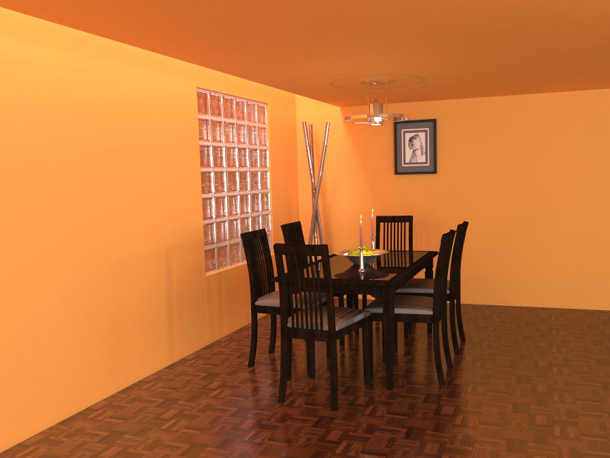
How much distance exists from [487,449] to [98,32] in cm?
229

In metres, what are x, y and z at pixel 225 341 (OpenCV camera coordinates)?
(-0.55, 0.78, 4.18)

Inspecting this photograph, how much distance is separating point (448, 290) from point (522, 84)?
162cm

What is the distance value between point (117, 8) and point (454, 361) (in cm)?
261

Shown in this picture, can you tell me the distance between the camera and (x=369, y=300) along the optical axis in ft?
17.7

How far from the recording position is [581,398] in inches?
115

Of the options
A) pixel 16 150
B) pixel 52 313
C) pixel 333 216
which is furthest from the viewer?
pixel 333 216

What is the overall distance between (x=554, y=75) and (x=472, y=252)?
1694mm

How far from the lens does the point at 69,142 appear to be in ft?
9.66

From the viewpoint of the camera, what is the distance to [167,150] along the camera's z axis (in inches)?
145

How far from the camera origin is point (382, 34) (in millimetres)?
2602

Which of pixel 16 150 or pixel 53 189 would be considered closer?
pixel 16 150

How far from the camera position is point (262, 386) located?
327 cm

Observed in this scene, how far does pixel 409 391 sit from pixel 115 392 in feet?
5.11

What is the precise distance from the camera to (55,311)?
9.39 ft

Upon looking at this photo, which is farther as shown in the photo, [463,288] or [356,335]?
[463,288]

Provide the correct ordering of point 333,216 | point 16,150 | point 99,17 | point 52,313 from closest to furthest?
point 99,17 < point 16,150 < point 52,313 < point 333,216

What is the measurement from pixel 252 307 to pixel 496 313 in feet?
7.13

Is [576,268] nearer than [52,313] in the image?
No

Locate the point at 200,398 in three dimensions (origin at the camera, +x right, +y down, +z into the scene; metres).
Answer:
(-0.54, 0.87, 3.13)

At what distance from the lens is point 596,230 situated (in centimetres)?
468

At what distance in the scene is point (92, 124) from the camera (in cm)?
309

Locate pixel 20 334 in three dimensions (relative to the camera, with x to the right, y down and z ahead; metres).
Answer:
(-1.24, 0.46, 2.68)
